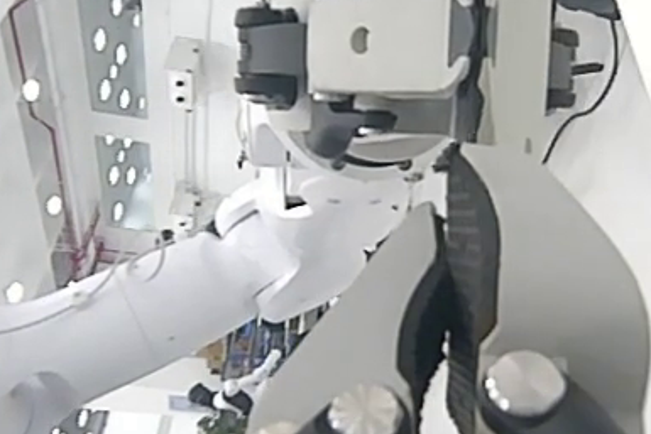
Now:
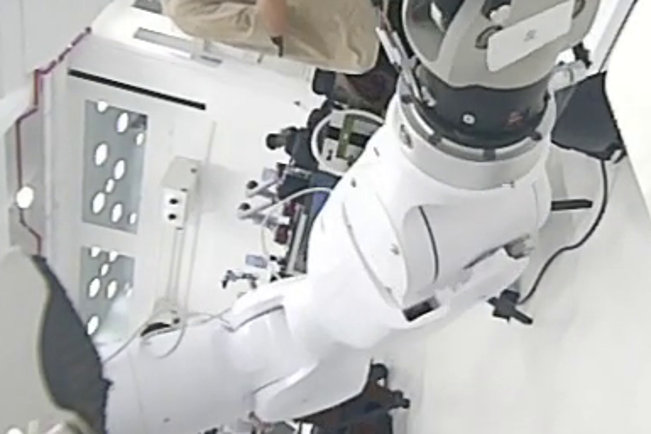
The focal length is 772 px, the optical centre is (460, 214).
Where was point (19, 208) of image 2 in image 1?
[27, 101]
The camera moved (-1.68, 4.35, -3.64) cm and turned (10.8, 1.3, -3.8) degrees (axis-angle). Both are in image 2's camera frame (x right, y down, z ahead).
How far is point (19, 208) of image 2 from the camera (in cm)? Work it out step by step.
Same point in image 1: (27, 101)
Lens distortion: too large to triangulate
Depth: about 542.0 cm
